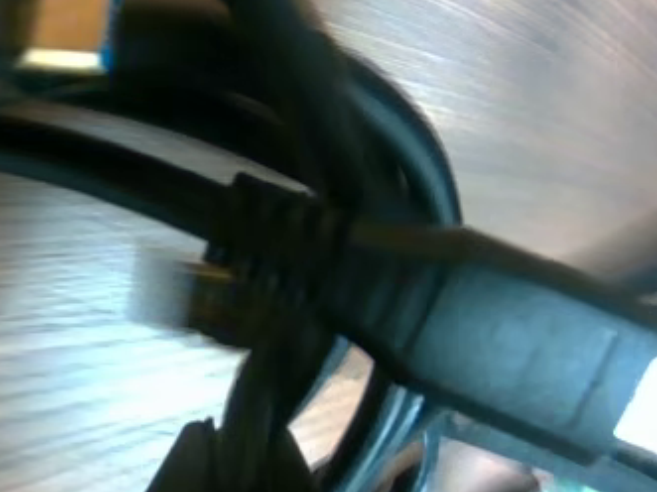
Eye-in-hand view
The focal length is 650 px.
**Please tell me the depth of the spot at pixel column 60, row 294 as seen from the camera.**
13 cm

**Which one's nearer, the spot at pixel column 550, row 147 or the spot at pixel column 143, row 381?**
the spot at pixel column 143, row 381

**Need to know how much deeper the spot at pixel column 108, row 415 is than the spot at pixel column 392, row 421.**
3 cm

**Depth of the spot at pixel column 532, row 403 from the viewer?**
9 cm

